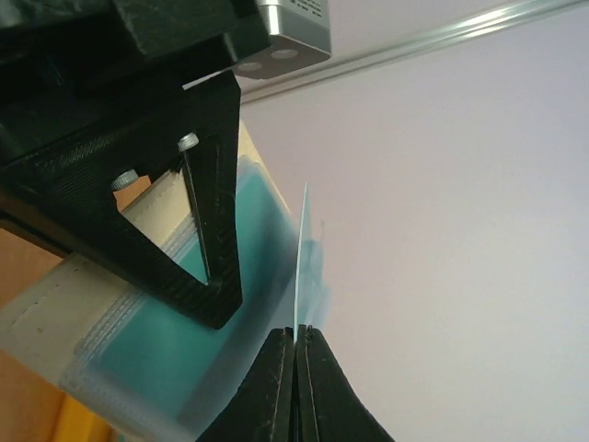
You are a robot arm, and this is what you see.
depth of point x=517, y=260
I need it in inches. 21.3 inches
Of the two, point x=246, y=174 and point x=503, y=169, which is closest to the camera? point x=246, y=174
What distance separates point x=522, y=43 from the camera in inches? 24.6 inches
